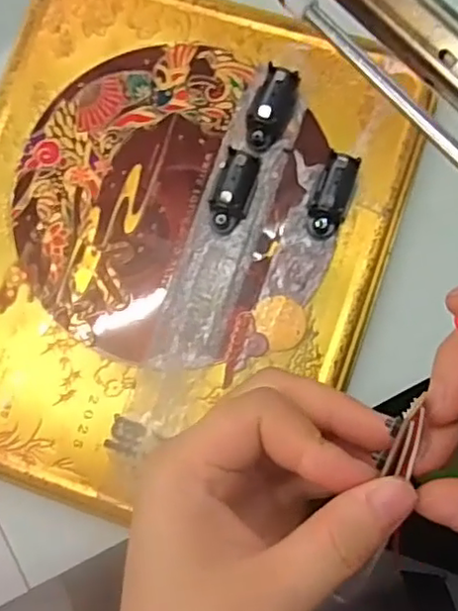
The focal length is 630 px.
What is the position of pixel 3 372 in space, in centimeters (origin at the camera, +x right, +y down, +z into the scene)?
(-10.2, 3.1, 27.7)

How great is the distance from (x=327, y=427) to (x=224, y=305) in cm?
10.2

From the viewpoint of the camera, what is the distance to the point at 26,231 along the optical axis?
287mm

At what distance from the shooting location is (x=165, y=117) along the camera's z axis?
0.29 meters

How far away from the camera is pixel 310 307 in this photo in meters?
0.28

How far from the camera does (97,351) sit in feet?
0.91

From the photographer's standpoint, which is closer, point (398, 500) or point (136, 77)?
point (398, 500)

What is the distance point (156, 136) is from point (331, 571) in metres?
0.21

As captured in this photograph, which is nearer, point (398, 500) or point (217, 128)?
point (398, 500)

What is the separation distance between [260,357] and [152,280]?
5.9cm

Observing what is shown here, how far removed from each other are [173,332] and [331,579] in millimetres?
140

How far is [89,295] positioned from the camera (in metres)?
0.28

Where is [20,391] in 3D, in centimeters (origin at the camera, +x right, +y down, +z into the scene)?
(-9.4, 3.9, 27.6)

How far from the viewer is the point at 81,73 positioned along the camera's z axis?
0.30m

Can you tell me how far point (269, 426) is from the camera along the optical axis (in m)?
0.17

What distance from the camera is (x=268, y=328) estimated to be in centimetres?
27.3

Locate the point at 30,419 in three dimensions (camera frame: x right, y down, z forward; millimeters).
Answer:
(-89, 52, 274)

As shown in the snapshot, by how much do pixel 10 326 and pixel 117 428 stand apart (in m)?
0.07

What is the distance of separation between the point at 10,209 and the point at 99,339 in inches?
2.91

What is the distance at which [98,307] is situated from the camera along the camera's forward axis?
280 millimetres
